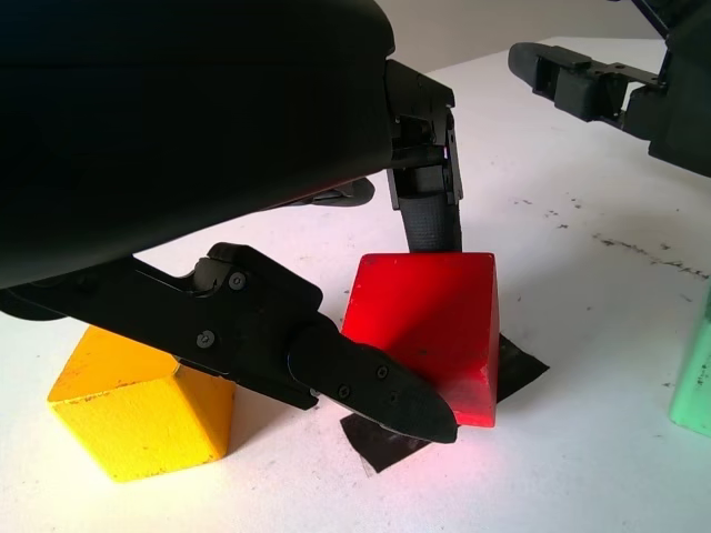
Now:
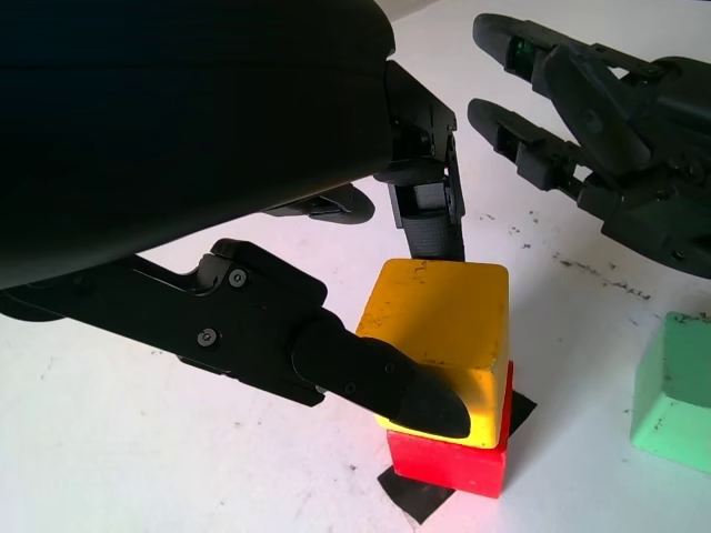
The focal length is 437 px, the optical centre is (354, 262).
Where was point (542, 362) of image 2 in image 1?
[563, 329]
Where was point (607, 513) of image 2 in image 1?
[626, 495]
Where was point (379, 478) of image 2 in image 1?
[342, 420]
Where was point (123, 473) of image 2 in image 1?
hidden
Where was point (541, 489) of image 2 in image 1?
[540, 456]
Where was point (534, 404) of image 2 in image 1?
[546, 367]
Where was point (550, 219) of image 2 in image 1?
[594, 205]
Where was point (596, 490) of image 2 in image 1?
[613, 466]
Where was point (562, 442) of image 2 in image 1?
[576, 410]
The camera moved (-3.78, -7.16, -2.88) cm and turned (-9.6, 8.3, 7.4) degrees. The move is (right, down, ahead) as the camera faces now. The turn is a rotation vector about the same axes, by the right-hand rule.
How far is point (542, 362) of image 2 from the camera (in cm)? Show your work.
In image 1: (563, 329)
Lens distortion: small
Corrected for the turn = (563, 329) rotated by (9.6, -8.3, -7.4) degrees = (491, 232)
Parallax in y = 232 - 362 = -130 px
Pixels from centre = 232 - 262 = -30 px
Depth = (focal length * move down - pixels from centre * move ahead) / parallax = (437 * (-7.16) - (-30) * (-2.88)) / (-130) = (-3128.92 - 86.4) / (-130) = -3215.32 / (-130) = 24.7 cm
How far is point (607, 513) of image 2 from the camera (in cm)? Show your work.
In image 1: (626, 495)
Lens distortion: small
Corrected for the turn = (626, 495) rotated by (9.6, -8.3, -7.4) degrees = (551, 367)
Parallax in y = 367 - 513 = -146 px
Pixels from centre = 367 - 262 = 105 px
Depth = (focal length * move down - pixels from centre * move ahead) / parallax = (437 * (-7.16) - 105 * (-2.88)) / (-146) = (-3128.92 - (-302.4)) / (-146) = -2826.52 / (-146) = 19.4 cm
